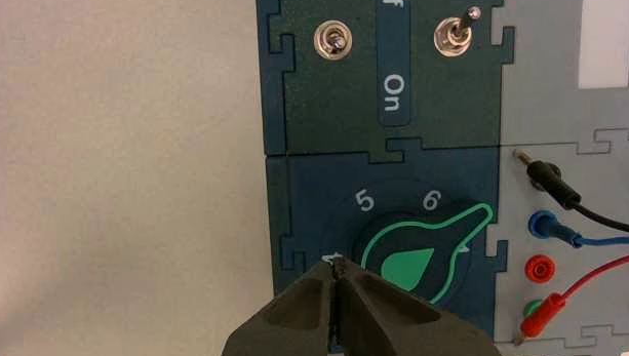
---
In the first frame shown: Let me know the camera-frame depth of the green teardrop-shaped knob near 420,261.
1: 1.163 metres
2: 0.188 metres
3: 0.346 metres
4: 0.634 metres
2
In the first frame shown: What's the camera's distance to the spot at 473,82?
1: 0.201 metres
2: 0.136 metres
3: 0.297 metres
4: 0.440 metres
1
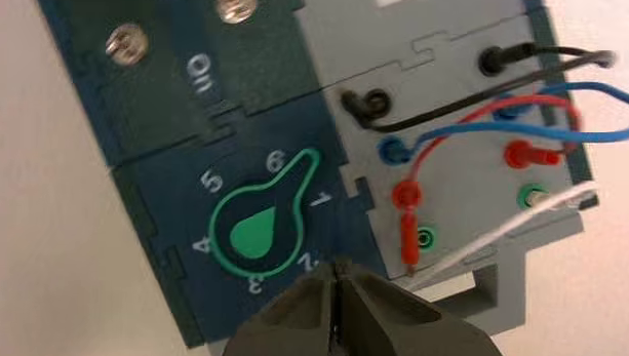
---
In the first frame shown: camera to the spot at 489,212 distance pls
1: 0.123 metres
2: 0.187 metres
2
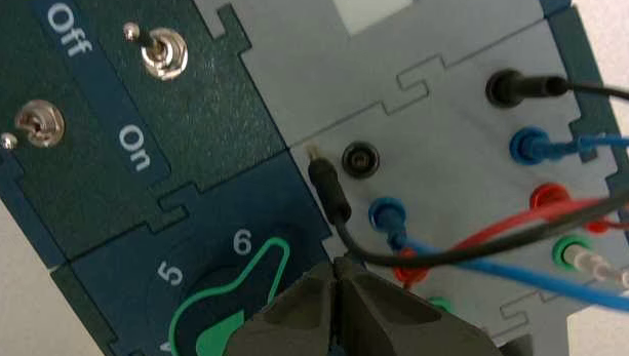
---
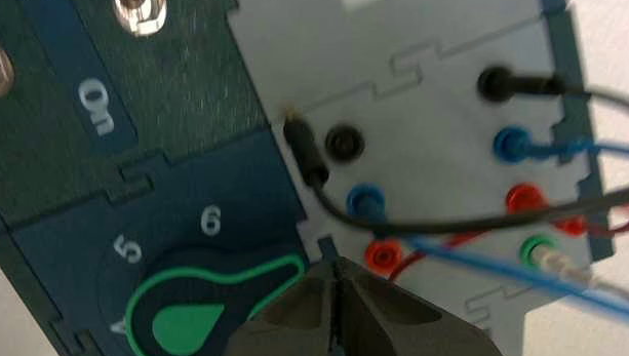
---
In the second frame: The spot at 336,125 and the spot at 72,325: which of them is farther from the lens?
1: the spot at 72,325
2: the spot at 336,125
1
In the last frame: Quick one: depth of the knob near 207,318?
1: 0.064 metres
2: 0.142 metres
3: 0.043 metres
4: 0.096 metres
2
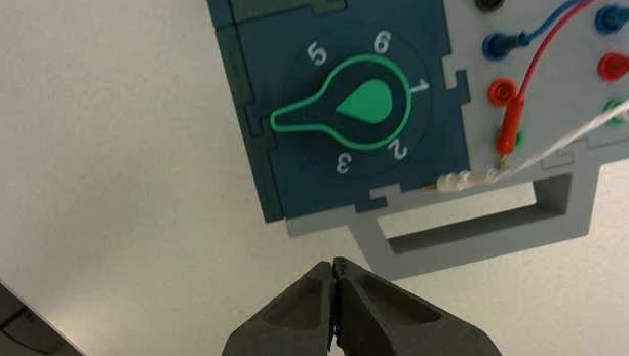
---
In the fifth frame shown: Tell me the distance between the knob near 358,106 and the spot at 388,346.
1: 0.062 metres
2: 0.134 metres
2
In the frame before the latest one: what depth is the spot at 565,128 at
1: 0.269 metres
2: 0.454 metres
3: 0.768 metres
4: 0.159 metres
4
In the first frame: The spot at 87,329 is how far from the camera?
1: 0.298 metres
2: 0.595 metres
1
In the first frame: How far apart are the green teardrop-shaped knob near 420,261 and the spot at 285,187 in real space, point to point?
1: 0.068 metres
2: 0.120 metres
1
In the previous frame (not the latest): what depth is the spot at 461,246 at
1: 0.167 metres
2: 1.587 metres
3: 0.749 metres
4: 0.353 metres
1
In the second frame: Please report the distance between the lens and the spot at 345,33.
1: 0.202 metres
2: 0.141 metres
1
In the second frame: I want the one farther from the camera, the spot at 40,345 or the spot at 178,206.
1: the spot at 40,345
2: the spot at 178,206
1
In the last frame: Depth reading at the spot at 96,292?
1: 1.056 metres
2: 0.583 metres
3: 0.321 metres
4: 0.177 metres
3
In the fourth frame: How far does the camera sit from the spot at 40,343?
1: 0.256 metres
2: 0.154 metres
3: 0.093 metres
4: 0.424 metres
1
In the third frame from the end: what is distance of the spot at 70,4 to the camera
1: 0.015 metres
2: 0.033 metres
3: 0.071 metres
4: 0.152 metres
4
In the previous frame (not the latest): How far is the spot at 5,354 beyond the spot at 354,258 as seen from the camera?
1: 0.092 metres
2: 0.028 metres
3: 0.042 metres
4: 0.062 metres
1
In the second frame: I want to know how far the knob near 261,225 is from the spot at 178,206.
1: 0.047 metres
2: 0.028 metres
1
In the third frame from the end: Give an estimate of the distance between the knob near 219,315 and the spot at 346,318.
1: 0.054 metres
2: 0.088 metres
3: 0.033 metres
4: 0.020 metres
1
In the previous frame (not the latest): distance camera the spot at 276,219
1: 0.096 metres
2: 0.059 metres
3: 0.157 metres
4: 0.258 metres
3
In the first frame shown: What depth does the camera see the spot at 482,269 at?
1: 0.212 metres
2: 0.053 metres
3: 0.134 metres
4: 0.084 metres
1
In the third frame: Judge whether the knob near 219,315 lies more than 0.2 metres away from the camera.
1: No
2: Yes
1
